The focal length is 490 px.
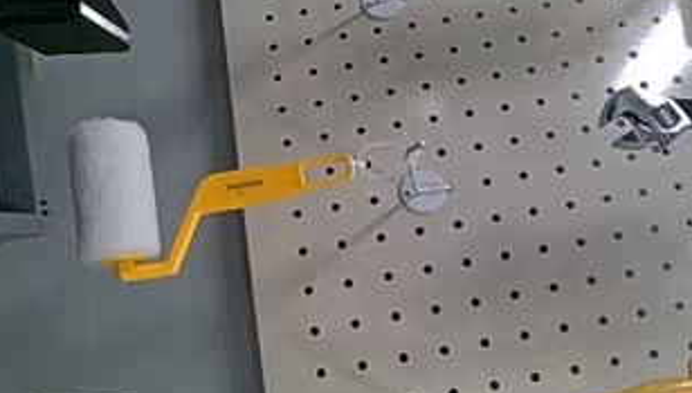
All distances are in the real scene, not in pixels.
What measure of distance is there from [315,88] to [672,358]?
33.8 centimetres

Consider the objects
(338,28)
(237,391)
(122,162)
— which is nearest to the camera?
(122,162)

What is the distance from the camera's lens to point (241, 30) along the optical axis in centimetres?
44.1

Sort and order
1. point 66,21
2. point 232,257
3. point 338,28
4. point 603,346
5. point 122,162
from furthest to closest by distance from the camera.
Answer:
1. point 338,28
2. point 232,257
3. point 603,346
4. point 122,162
5. point 66,21

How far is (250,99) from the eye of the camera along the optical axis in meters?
0.417

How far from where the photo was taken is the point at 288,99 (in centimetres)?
41.5

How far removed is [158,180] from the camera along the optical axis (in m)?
0.412

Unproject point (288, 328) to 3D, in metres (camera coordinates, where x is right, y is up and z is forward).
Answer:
(-0.040, -0.094, 0.338)

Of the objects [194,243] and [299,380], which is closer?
[299,380]

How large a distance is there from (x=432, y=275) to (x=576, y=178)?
0.137m

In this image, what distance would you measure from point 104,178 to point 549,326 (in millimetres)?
297

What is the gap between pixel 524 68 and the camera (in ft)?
1.357

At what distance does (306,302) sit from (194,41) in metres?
0.265

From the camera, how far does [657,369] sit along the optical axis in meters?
0.318

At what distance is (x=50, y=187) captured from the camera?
1.362ft

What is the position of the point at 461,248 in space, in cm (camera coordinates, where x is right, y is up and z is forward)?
(8.4, -3.8, 35.1)

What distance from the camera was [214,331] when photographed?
370 mm

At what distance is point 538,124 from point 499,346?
18.3 centimetres

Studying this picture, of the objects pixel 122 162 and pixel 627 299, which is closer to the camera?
pixel 122 162

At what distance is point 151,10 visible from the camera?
0.467m

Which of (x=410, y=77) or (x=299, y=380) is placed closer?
(x=299, y=380)

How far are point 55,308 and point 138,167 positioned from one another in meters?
0.187

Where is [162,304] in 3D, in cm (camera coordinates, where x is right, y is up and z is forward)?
(-14.3, -8.5, 37.9)
